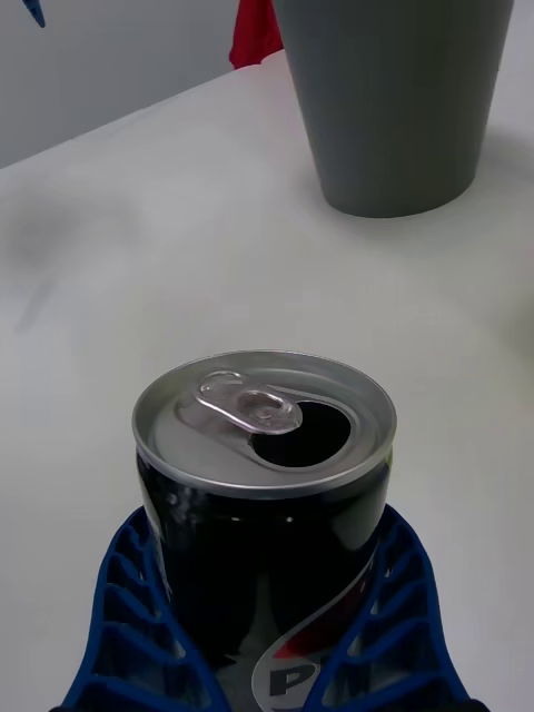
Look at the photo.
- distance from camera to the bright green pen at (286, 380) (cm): bright green pen not visible
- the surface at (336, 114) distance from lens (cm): 35.7
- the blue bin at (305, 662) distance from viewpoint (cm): not in view
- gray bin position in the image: (394, 100)
